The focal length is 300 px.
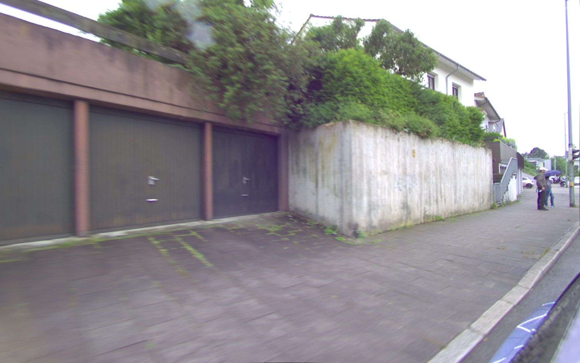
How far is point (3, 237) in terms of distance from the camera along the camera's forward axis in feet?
14.6

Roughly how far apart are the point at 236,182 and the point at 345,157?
2877mm

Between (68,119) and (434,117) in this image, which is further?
(434,117)

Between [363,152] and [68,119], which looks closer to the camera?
[68,119]

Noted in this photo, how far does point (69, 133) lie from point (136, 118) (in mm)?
1204

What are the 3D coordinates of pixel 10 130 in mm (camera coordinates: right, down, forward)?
(-4202, -695, 4566)

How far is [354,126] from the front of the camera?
22.9 feet

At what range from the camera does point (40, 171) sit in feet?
15.7

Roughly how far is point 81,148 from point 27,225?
4.54ft

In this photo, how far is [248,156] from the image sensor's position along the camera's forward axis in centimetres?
826

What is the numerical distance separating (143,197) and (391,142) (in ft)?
20.1

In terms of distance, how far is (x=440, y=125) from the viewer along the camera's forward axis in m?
10.2

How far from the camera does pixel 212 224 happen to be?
6681 millimetres

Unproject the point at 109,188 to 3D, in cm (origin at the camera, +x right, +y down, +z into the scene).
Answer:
(-329, 19, 559)

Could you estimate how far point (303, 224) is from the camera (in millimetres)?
7486

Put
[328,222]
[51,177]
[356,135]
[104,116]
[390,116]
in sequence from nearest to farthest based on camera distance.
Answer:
[51,177] < [104,116] < [356,135] < [328,222] < [390,116]

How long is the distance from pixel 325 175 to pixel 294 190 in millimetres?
1521

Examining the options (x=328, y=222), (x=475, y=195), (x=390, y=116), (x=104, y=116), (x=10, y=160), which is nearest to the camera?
(x=10, y=160)

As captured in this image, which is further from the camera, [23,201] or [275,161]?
[275,161]

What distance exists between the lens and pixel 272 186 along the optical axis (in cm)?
893

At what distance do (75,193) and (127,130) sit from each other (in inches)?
57.4

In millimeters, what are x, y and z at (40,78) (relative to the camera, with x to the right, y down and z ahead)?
(-3810, -1479, 4644)

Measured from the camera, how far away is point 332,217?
7475 mm
